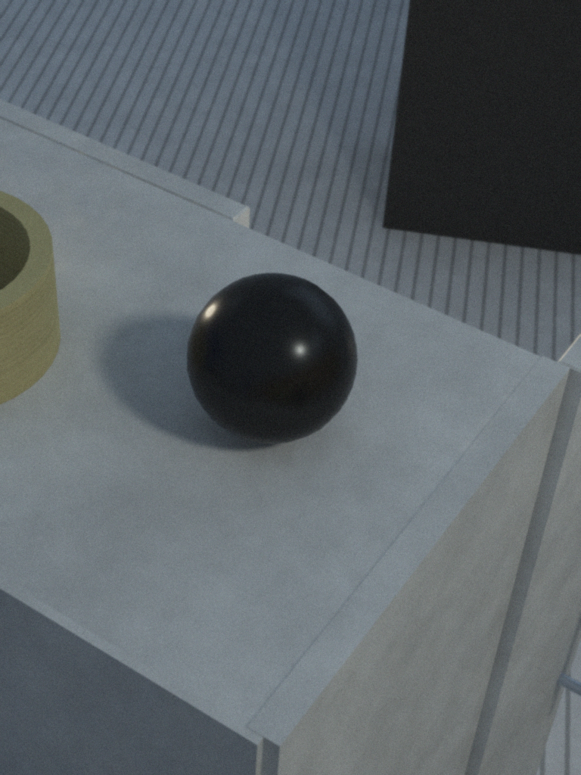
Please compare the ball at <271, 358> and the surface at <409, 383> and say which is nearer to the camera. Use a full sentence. The ball at <271, 358> and the surface at <409, 383> differ in depth, and the closer of them is the ball at <271, 358>.
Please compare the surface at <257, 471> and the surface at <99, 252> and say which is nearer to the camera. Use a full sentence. The surface at <257, 471> and the surface at <99, 252> differ in depth, and the closer of them is the surface at <257, 471>.
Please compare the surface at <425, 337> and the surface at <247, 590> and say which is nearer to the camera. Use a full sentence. The surface at <425, 337> and the surface at <247, 590> differ in depth, and the closer of them is the surface at <247, 590>.
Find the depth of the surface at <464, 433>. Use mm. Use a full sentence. Along the camera's viewing axis, the surface at <464, 433> is 555 millimetres out.
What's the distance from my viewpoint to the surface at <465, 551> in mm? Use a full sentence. The camera sees the surface at <465, 551> at a depth of 561 millimetres.
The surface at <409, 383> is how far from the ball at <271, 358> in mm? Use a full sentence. distance from the ball at <271, 358> to the surface at <409, 383> is roughly 96 millimetres
